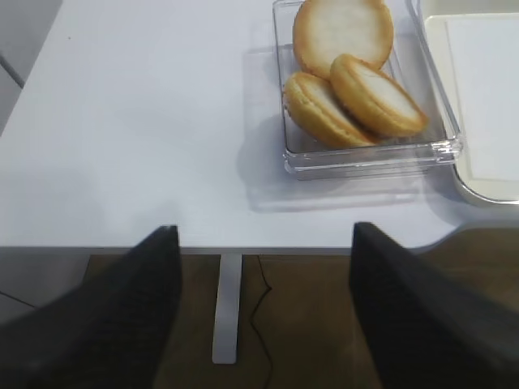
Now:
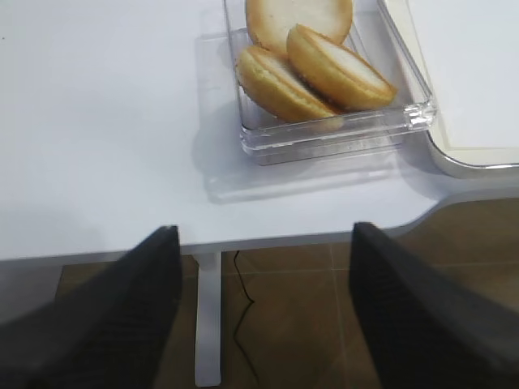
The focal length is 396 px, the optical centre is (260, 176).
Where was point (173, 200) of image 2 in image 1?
[218, 205]
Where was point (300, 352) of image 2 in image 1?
[312, 340]
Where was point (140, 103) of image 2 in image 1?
[192, 112]
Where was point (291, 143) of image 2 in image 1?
[328, 166]
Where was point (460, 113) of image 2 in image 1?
[486, 144]
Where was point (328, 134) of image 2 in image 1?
[362, 162]
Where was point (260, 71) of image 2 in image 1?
[306, 103]
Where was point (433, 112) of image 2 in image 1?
[460, 148]
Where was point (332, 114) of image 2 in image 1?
[367, 143]
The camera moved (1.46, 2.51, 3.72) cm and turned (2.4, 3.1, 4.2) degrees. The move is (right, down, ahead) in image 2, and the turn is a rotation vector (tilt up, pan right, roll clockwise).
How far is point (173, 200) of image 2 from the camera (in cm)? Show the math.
Match in image 1: (218, 205)
Lens distortion: small
Without the rotation = (218, 205) rotated by (-2.4, -3.1, -4.2) degrees = (199, 226)
Parallax in x = 199 - 173 = 26 px
Pixels from centre = 199 - 260 = -61 px
Depth = (focal length · move right - pixels from centre · move ahead) / parallax = (396 · 1.46 - (-61) · 3.72) / 26 = (578.16 - (-226.92)) / 26 = 805.08 / 26 = 31.0 cm
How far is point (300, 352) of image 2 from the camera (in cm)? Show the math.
Match in image 1: (312, 340)
Lens distortion: small
Without the rotation = (312, 340) rotated by (-2.4, -3.1, -4.2) degrees = (304, 355)
Parallax in x = 304 - 300 = 4 px, too small to triangulate
Estimated depth ≈ 105.4 cm
